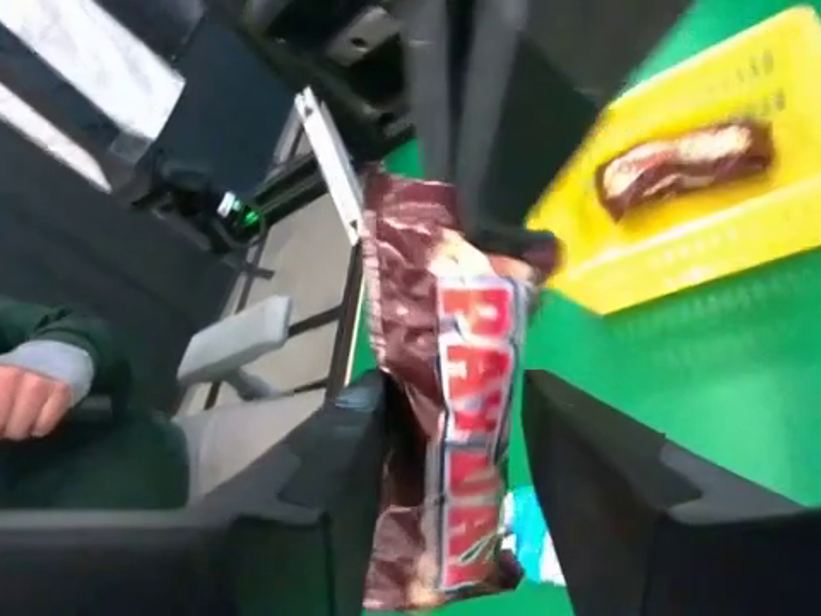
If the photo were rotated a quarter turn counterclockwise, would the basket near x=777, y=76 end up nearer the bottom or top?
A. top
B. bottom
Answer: A. top
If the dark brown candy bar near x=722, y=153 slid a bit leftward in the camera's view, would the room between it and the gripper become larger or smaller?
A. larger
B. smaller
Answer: B. smaller
